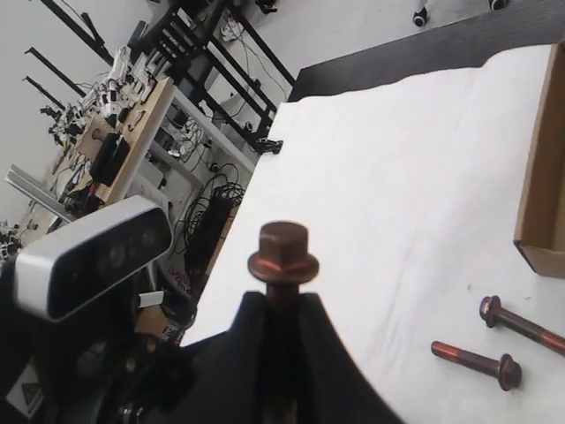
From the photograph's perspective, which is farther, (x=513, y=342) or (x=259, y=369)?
(x=513, y=342)

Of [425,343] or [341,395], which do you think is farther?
[425,343]

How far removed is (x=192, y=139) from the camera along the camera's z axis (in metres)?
1.654

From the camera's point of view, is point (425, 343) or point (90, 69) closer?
point (425, 343)

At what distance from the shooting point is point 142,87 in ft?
4.285

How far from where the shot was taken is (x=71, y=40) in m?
2.504

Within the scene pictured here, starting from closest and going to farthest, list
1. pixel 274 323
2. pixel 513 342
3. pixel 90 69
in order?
pixel 274 323
pixel 513 342
pixel 90 69

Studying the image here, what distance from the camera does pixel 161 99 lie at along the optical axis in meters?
1.193

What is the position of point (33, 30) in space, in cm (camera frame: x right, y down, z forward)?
(-137.6, -89.0, 239.1)

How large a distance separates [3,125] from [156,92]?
1.602 metres

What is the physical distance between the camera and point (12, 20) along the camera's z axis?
2340mm

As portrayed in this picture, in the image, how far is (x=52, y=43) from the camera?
2.448m

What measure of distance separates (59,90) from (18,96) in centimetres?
20.8

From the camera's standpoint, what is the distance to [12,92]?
2.369 m

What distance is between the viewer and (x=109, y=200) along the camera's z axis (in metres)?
1.065

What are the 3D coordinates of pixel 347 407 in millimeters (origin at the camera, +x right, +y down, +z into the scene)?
(9, 33, 69)

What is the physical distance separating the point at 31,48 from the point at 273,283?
2760 mm

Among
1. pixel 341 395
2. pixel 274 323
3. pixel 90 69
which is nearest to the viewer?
pixel 341 395

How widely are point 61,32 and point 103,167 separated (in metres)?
1.826

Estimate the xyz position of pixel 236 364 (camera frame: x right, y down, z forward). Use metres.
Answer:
(-0.009, 0.032, 0.082)

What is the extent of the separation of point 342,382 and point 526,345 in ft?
0.782

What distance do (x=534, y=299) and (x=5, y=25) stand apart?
279.7 centimetres

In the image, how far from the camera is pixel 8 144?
2.368 meters
